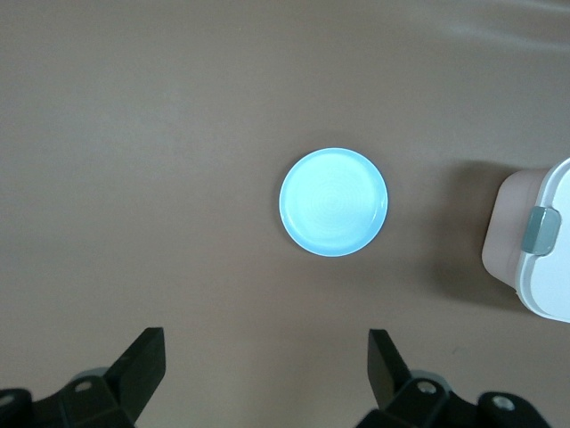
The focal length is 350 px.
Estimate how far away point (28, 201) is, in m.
0.59
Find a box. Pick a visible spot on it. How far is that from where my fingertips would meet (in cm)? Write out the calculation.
Where the fingertips would meet: at (266, 348), depth ≈ 16.4 cm
Box: at (534, 242), depth ≈ 46.6 cm
Forward = object depth - fingertip depth = 46.6 - 16.4 = 30.2 cm
Right of the fingertips ≈ 34.7 cm
Down from the fingertips ≈ -2.9 cm
Straight-line distance = √(forward² + right² + down²) = √(30.2² + 34.7² + (-2.9)²) = 46.1 cm
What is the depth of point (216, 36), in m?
0.56
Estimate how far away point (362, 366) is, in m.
0.65
